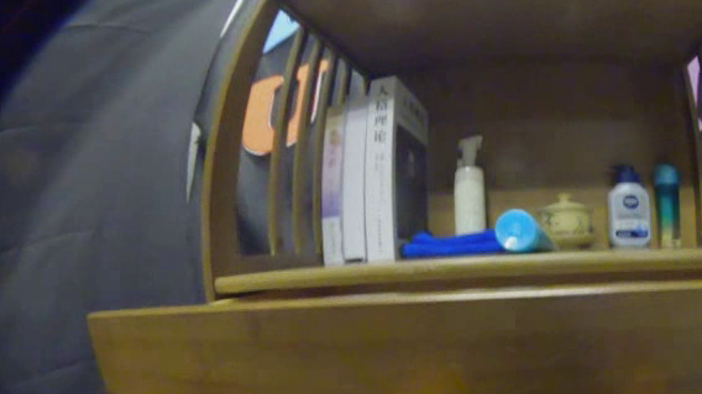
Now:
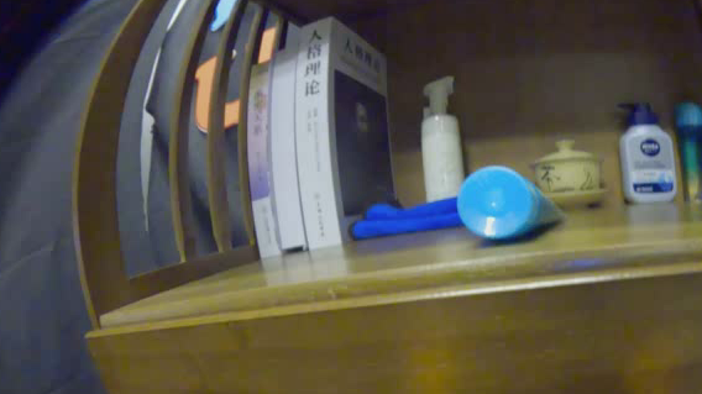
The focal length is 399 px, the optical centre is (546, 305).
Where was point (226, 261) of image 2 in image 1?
[300, 261]
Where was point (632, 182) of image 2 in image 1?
[615, 229]
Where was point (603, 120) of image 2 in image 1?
[596, 179]
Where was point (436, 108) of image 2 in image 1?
[467, 160]
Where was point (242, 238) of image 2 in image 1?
[311, 246]
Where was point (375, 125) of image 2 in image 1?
[418, 170]
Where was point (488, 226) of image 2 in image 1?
[511, 246]
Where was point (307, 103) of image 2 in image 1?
[375, 147]
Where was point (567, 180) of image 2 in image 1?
[564, 226]
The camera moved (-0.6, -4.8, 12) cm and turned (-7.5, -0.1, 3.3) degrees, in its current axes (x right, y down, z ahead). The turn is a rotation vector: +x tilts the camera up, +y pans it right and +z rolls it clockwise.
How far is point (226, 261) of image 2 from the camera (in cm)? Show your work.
In image 1: (300, 261)
Lens distortion: too large to triangulate
Depth by eye ~ 26.2 cm
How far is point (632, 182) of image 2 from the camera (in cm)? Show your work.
In image 1: (615, 229)
Lens distortion: too large to triangulate
Depth by eye ~ 41.8 cm
